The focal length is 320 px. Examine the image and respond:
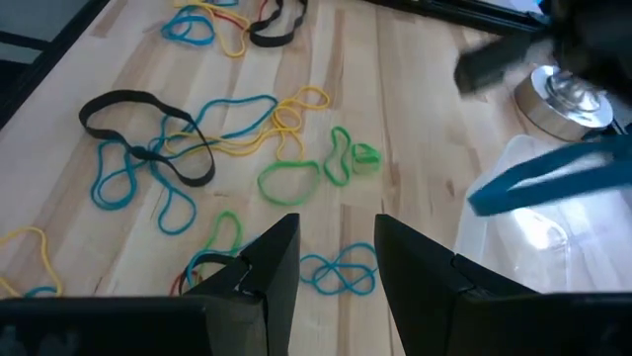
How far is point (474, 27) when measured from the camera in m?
0.584

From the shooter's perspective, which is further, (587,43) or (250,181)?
(250,181)

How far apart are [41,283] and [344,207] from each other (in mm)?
247

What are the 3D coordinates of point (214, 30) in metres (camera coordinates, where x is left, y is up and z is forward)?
(0.133, 0.195, 0.428)

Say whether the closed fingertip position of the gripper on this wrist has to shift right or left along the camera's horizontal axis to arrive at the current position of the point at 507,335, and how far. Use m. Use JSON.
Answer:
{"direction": "right", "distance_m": 0.019}

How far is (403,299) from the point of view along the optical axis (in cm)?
8.4

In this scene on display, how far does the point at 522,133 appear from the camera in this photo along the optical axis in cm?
44.4

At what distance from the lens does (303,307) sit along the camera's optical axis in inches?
10.19

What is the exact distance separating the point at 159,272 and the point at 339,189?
0.177m

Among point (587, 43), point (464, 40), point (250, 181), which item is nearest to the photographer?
point (587, 43)

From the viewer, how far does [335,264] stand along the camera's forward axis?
28.4 cm

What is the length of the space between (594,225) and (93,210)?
0.528m

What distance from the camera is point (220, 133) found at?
336 millimetres

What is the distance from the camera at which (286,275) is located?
0.073m

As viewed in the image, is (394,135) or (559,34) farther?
(394,135)

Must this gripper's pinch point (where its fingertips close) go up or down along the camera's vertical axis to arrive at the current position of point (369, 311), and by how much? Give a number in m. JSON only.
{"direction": "down", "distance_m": 0.095}

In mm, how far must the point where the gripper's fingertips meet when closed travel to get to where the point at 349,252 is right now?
192

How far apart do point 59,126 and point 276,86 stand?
8.85 inches

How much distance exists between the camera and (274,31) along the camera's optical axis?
0.453 m

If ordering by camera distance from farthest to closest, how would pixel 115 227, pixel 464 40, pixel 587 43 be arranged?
pixel 464 40, pixel 115 227, pixel 587 43

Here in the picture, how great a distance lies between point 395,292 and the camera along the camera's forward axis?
0.293ft

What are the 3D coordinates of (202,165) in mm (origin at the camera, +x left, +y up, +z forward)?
(108, 10, 311)

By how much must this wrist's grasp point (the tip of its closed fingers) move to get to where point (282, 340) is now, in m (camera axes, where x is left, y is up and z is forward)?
(0.018, -0.020, -0.033)

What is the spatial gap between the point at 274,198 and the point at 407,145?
177 mm

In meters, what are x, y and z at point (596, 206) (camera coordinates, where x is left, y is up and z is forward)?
(-0.350, -0.037, 0.394)

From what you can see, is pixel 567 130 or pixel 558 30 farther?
pixel 567 130

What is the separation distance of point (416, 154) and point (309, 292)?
206mm
